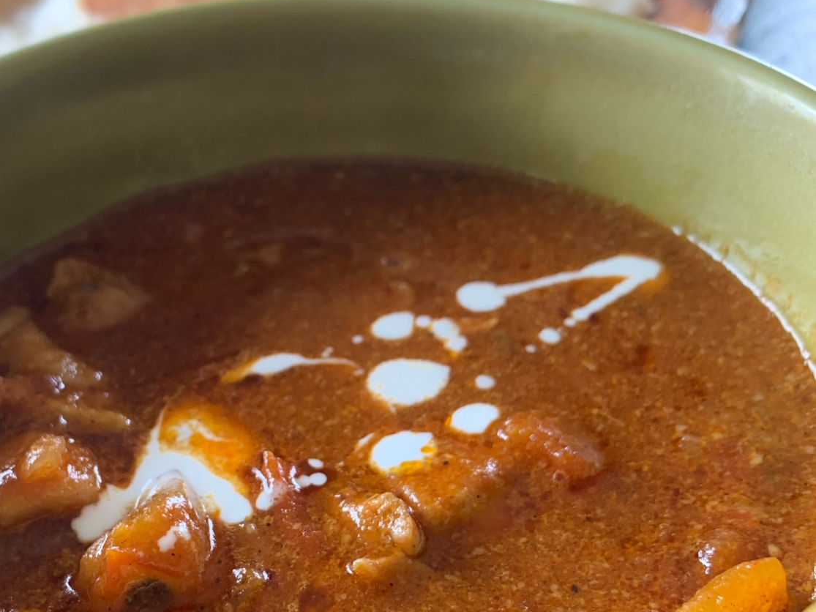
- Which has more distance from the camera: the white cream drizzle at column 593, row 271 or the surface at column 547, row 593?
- The white cream drizzle at column 593, row 271
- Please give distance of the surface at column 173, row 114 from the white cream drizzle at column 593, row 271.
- 2.2 inches
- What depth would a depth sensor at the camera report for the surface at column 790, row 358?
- 8.1 inches
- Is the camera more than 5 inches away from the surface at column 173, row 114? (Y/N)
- Y
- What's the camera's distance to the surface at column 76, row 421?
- 8.2 inches
